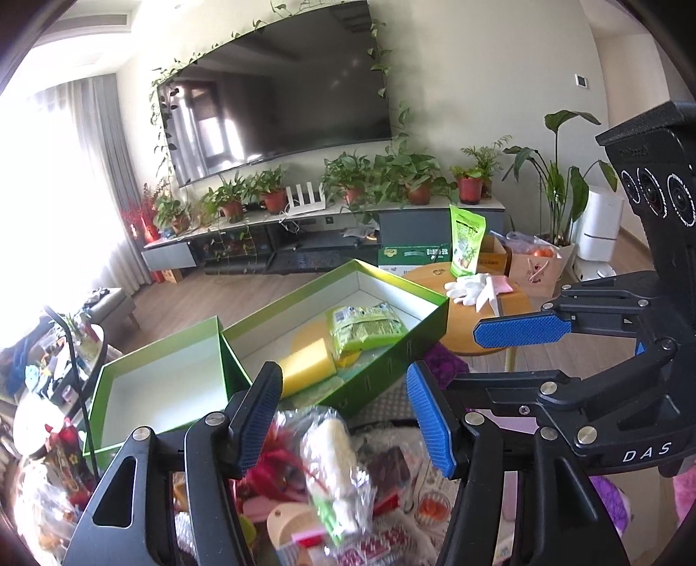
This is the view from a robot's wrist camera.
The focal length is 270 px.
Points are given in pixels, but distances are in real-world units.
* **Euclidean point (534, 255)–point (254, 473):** 1395 millimeters
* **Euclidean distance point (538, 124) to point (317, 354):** 1702 millimeters
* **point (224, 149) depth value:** 1498 millimeters
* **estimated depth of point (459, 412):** 80 millimeters
